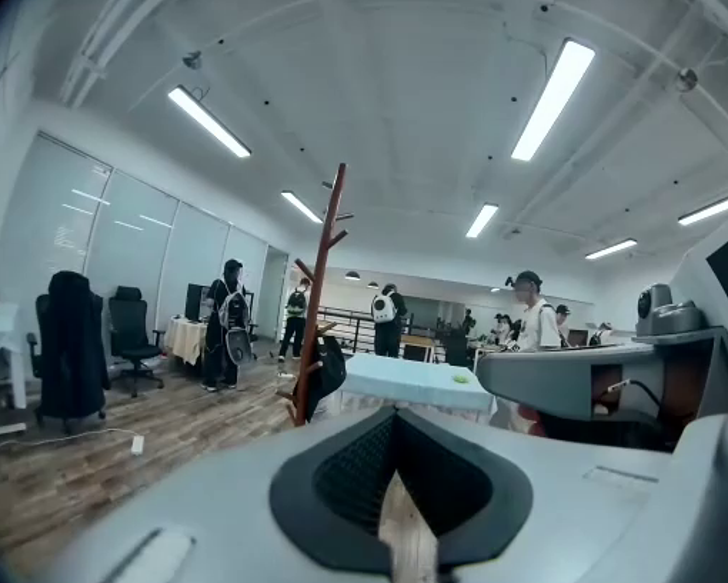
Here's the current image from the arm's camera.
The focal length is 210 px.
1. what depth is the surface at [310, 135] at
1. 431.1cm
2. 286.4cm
2
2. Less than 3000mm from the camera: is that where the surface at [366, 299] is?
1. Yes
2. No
2
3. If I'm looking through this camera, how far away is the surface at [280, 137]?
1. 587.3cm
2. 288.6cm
2
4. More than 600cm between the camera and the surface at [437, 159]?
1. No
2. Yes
1
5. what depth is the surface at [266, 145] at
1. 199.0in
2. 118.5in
2
